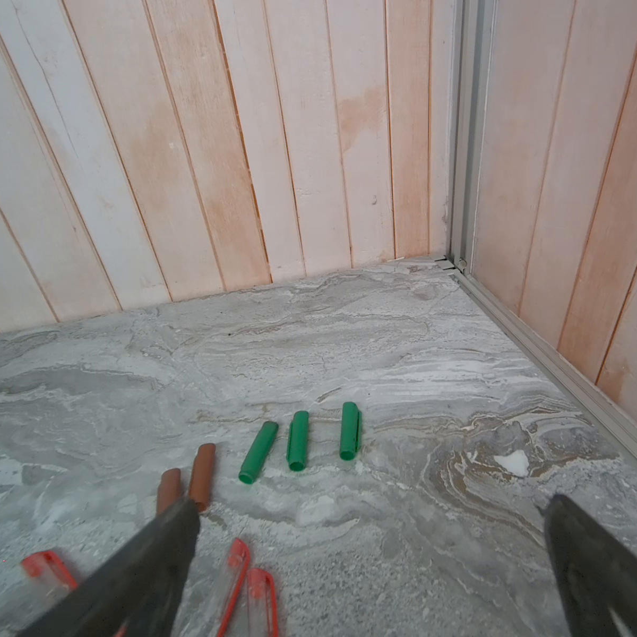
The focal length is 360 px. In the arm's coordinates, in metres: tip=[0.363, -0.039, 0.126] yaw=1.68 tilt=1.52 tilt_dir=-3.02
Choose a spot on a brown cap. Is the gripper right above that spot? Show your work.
Brown cap: at (200, 481)
Spot straight below the gripper: below the picture
Offset right in the picture: about -0.116 m
Offset up in the picture: about 0.092 m
Picture right, in the arm's axes = (cos(yaw), sin(yaw)) = (cos(1.68), sin(1.68)) = (-0.109, 0.994)
Picture up, in the arm's axes = (-sin(yaw), cos(yaw)) = (-0.994, -0.109)
Move = offset right * picture right + offset up * picture up = -0.116 * (-0.109, 0.994) + 0.092 * (-0.994, -0.109) = (-0.079, -0.125) m
Goal = tip + move = (0.363, -0.039) + (-0.079, -0.125) = (0.284, -0.164) m
Distance to move = sqrt((-0.079)^2 + (-0.125)^2) = 0.148 m
Lined up (within 0.02 m)? 0.148 >= 0.02, so no
